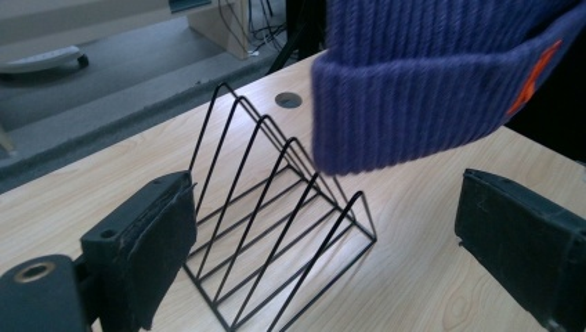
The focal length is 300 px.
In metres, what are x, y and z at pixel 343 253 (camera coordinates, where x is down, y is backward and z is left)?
(0.103, -0.349, -0.060)

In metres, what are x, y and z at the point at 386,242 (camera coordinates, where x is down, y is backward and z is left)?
(0.094, -0.363, -0.115)

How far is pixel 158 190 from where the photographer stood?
0.253 ft

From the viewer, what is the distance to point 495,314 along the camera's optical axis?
31.4 centimetres

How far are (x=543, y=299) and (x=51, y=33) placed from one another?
4.686ft

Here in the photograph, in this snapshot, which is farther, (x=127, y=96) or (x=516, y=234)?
(x=127, y=96)

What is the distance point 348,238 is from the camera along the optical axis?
362mm

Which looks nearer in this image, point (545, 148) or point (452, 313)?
point (452, 313)

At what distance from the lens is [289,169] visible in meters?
0.43

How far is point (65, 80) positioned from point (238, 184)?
156.1cm

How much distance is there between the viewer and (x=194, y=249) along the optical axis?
0.34 metres

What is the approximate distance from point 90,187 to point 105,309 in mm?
395

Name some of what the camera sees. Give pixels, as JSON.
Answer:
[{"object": "cuff", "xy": [416, 104]}]

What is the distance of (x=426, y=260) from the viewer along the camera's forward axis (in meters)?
0.35

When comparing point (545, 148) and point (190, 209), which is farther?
point (545, 148)

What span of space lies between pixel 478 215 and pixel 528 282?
19mm

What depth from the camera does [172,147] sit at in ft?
1.46

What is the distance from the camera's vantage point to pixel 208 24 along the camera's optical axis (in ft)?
5.97
